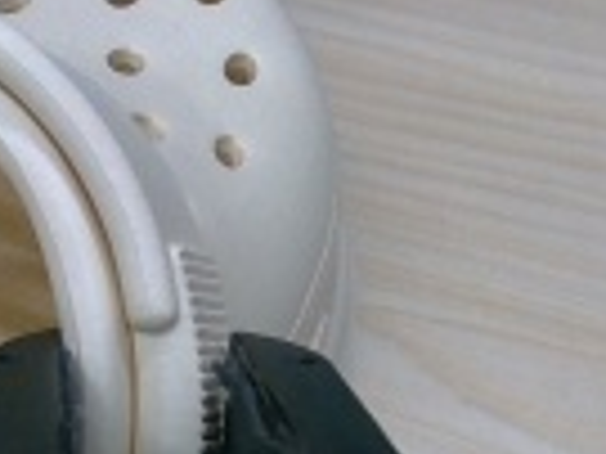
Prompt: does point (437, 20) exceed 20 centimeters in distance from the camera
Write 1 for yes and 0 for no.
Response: 1

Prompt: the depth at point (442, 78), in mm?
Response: 295 millimeters.

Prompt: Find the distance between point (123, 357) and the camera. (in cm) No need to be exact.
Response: Maybe 9 centimeters.

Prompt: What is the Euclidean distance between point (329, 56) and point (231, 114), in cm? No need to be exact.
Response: My estimate is 13 centimeters.

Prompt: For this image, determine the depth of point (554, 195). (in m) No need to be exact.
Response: It's about 0.27 meters away.

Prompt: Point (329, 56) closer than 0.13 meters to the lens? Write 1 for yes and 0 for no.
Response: 0

